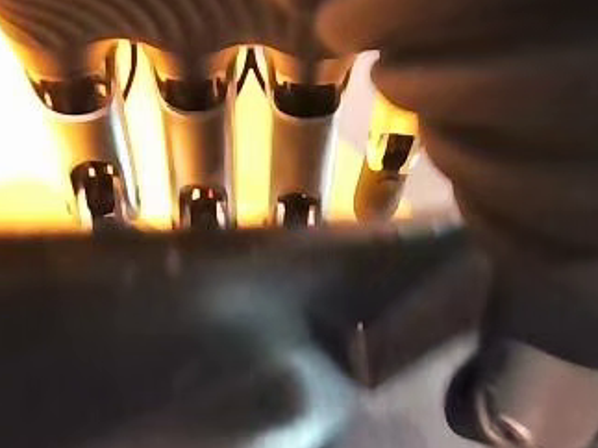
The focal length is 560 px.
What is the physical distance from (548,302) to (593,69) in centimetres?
2.5

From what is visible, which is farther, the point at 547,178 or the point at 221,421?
the point at 221,421

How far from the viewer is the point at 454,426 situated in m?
0.099

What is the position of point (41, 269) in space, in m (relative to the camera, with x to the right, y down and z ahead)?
(-0.044, 0.008, 0.094)

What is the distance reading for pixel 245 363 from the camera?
13.2 centimetres

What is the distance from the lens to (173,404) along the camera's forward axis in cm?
11.9

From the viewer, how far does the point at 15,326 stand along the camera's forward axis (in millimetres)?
91

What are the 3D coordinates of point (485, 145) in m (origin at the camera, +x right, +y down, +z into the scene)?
(0.023, -0.009, 0.072)

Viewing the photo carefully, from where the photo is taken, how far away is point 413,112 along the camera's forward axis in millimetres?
82

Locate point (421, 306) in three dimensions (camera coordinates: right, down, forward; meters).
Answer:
(0.029, 0.020, 0.135)

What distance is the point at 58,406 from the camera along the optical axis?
0.101 metres

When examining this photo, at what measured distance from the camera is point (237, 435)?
12.8 cm

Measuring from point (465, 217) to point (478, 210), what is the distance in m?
0.019

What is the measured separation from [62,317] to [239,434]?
0.177 ft

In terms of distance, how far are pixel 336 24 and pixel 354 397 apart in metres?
0.103

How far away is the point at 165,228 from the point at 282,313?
0.036 metres

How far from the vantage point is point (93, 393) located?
0.346 feet

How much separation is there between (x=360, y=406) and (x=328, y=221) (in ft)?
0.177

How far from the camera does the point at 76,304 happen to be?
98mm

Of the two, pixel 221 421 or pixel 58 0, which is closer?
pixel 58 0

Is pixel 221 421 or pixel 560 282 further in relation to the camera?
pixel 221 421
